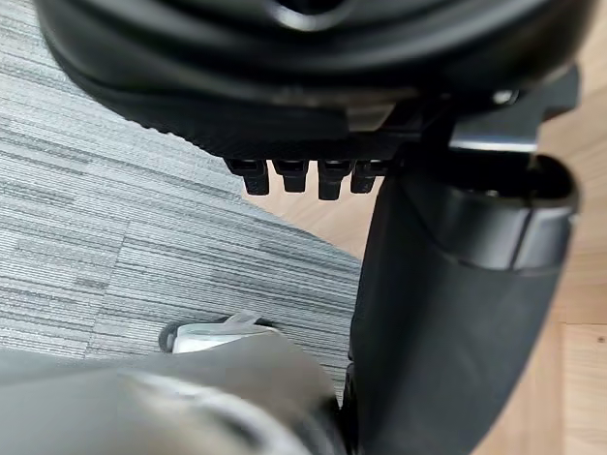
nearer the camera? pixel (36, 74) or pixel (589, 180)
Answer:
Should be pixel (589, 180).
Need depth of pixel (135, 388) from the camera.
Answer:
Pixel (135, 388) sits about 96 millimeters away.
Pixel (326, 277) to pixel (300, 137), how far?
Answer:
My estimate is 563 millimeters.
Give the depth of pixel (300, 137) relative to the camera.
Answer:
It's roughly 62 millimeters from the lens.
How far from pixel (172, 329) is pixel (135, 388)?
Answer:
About 464 millimeters apart.
